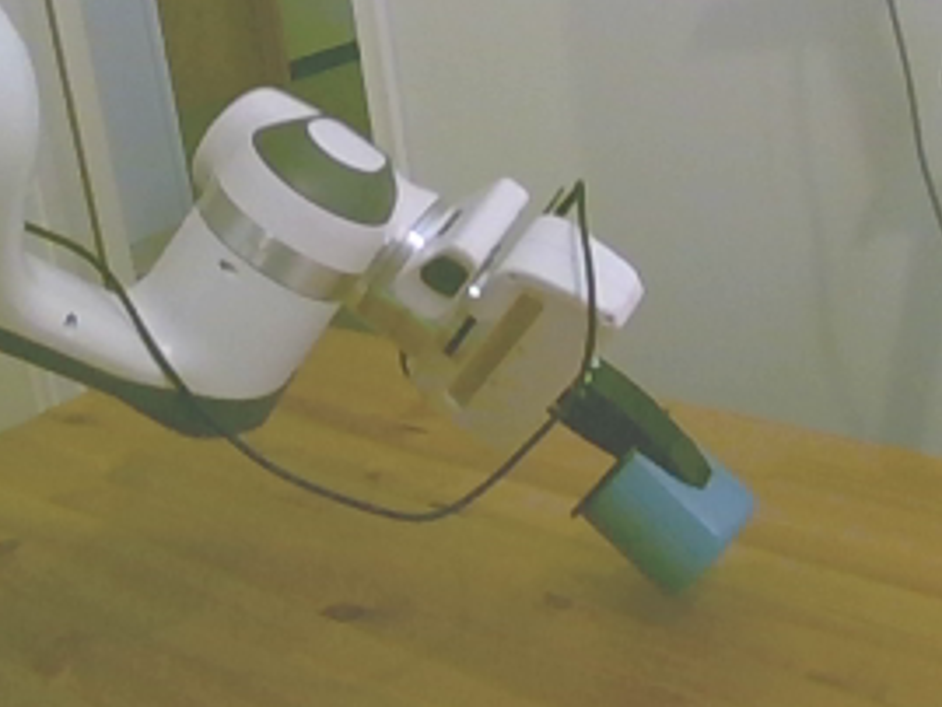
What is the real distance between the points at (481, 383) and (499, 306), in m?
0.08
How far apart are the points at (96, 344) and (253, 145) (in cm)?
12.6
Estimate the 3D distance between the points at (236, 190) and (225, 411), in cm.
11.8
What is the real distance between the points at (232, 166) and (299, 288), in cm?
7.2
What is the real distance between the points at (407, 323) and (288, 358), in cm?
8.5
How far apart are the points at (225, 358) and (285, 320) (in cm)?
3.6
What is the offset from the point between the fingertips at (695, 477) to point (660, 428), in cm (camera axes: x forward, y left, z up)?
-0.8, 2.2, 3.0
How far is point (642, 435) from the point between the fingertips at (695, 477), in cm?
4.6
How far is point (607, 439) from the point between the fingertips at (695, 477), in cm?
5.5
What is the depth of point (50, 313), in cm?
65.8
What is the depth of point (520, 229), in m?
0.77
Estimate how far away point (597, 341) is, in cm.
75.1
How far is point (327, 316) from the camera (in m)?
0.73
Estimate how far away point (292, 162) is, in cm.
69.8
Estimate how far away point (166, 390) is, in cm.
71.2
